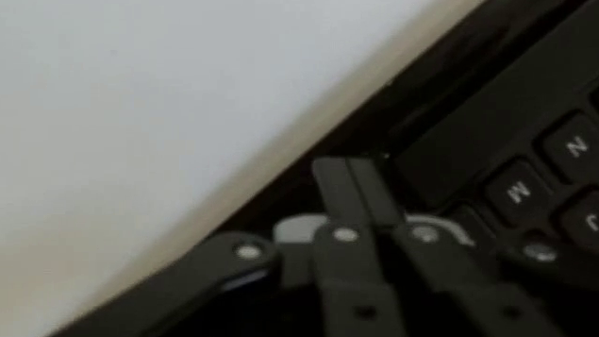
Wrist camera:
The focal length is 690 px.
pixel x=55, y=295 depth ... 20 cm
direct distance pixel x=414, y=77–the long space bar seen at x=588, y=34 ... 4 cm
pixel x=348, y=47 to pixel x=17, y=328 straight line ... 13 cm
range pixel x=565, y=92 to pixel x=502, y=49 ... 2 cm
depth at the long space bar seen at x=588, y=34 ... 19 cm
pixel x=565, y=92 camera depth ... 19 cm
